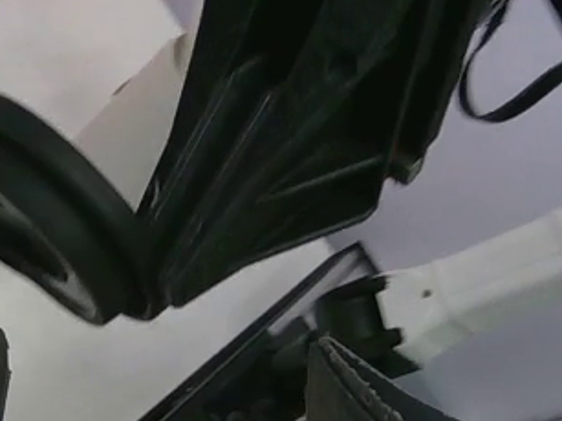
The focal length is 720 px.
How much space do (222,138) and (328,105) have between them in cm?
3.1

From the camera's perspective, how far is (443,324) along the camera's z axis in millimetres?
547

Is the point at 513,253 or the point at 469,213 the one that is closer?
the point at 513,253

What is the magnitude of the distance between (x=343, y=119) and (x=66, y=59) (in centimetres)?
51.9

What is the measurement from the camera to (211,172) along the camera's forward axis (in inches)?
8.27

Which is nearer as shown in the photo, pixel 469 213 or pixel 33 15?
pixel 33 15

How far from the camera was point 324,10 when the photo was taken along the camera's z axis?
0.647 ft

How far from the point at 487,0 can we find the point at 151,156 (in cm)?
36.0

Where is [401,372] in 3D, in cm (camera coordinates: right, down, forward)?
(9.3, 12.6, 56.9)

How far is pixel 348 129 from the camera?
0.748 feet

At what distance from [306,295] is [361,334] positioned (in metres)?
0.223

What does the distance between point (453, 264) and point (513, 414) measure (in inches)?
16.83

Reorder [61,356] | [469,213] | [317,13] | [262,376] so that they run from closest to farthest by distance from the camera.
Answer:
[317,13] → [61,356] → [262,376] → [469,213]

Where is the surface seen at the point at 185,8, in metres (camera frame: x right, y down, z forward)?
(-0.124, -0.259, 0.936)

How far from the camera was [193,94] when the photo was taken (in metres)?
0.213

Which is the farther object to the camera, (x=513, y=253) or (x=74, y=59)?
(x=74, y=59)

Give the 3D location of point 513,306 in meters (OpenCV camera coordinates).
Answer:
(0.162, 0.069, 0.530)

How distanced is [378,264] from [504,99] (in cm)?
24.6

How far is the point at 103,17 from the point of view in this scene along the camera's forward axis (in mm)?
763

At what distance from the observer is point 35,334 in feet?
1.612

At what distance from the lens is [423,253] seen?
0.905 m

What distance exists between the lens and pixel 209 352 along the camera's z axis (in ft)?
2.047

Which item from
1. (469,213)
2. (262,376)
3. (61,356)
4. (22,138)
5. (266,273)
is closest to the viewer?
(22,138)
